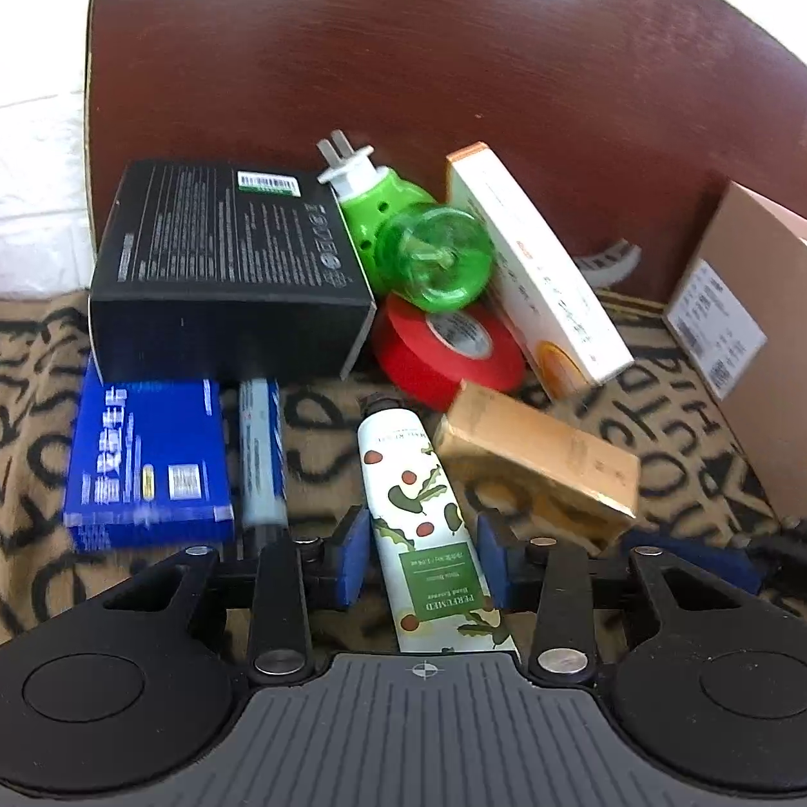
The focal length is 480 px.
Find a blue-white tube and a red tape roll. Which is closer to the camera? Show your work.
Blue-white tube: pixel (260, 453), depth: about 16.0 cm
Red tape roll: pixel (447, 350), depth: about 20.6 cm
Depths: 16.0 < 20.6
Answer: blue-white tube
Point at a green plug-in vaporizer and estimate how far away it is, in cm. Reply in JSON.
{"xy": [415, 243], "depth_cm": 18.9}
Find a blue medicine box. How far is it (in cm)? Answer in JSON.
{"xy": [146, 462], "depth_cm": 13.7}
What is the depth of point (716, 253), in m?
0.260
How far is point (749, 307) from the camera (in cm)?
23.5
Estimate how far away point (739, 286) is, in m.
0.242
